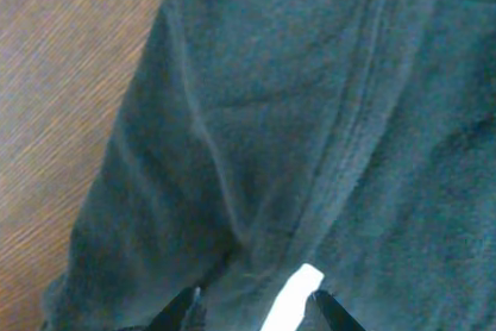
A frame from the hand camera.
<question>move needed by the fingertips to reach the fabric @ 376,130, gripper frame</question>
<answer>3.4cm right, 3.6cm up and 3.0cm forward.</answer>
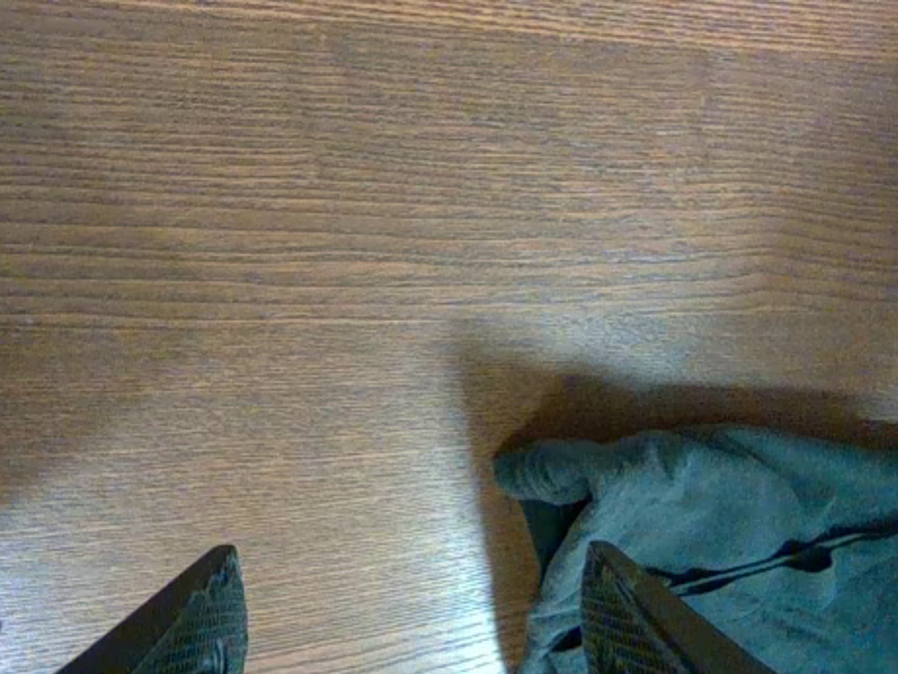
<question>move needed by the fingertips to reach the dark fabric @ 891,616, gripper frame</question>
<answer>23.9cm right, 18.7cm down and 15.6cm forward.</answer>
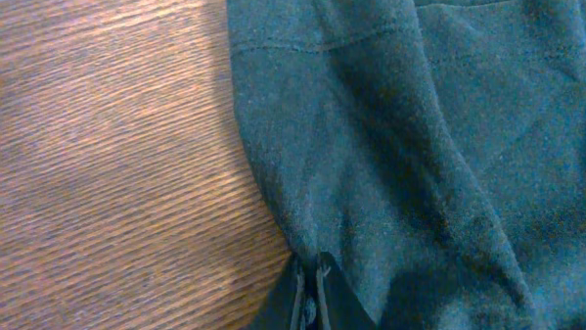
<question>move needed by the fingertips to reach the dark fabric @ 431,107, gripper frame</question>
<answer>4.2cm right, 3.9cm up and 3.5cm forward.</answer>
